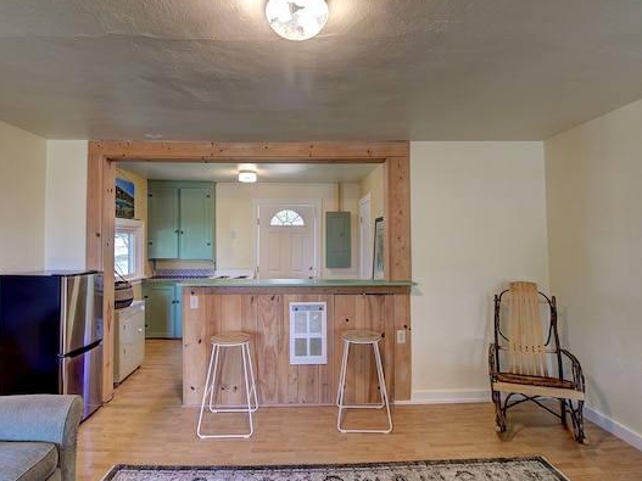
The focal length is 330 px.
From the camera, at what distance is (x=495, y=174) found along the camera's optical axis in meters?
3.05

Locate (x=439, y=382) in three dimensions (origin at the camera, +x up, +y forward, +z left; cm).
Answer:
(-128, 297, -105)

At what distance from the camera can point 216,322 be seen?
9.21 feet

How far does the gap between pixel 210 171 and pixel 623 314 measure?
4250 millimetres

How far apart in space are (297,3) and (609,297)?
2.82 m

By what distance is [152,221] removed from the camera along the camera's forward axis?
190 inches

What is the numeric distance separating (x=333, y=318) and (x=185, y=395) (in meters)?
1.42

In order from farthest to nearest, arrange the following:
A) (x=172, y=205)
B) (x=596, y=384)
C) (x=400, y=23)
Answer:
(x=172, y=205) > (x=596, y=384) > (x=400, y=23)

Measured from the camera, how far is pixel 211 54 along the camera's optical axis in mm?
1572

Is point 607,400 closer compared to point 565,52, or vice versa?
point 565,52

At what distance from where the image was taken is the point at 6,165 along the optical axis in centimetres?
241

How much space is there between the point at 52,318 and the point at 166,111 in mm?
1696

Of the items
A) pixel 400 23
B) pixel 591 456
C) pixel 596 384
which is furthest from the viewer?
pixel 596 384

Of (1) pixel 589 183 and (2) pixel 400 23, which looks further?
(1) pixel 589 183

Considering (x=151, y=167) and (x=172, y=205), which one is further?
(x=172, y=205)

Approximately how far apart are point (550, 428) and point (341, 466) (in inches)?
65.7

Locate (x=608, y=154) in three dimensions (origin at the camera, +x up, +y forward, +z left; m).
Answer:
(0.62, 2.46, -2.06)

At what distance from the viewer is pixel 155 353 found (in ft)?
13.6

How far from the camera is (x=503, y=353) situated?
9.93ft

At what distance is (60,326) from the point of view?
7.56ft

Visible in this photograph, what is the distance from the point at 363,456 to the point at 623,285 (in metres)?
2.13

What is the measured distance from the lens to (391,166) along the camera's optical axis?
9.83 feet

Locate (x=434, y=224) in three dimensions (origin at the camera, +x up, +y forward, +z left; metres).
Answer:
(0.14, 3.02, -1.01)
